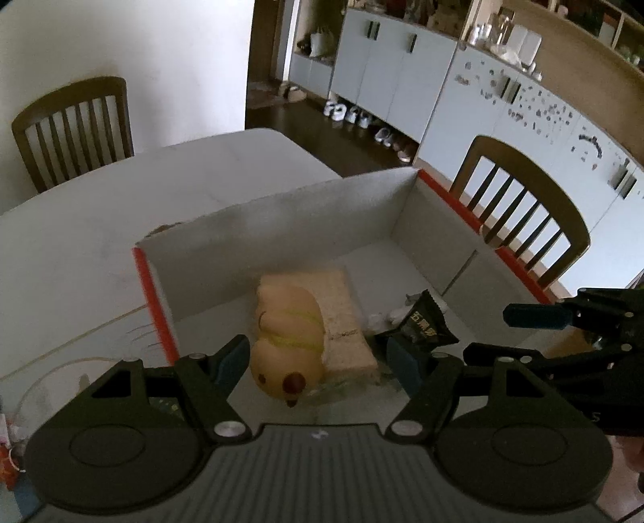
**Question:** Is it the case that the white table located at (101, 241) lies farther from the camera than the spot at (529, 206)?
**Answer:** Nope.

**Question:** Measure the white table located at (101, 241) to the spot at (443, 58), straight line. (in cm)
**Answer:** About 194.3 centimetres, straight-line.

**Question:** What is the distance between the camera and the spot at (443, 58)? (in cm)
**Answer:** It's about 138.9 centimetres away.

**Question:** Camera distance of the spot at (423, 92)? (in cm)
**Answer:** Somewhere near 162.8 centimetres.

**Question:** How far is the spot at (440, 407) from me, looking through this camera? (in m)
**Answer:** Looks like 0.067 metres.

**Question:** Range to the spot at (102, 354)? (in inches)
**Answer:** 8.7 inches from the camera.

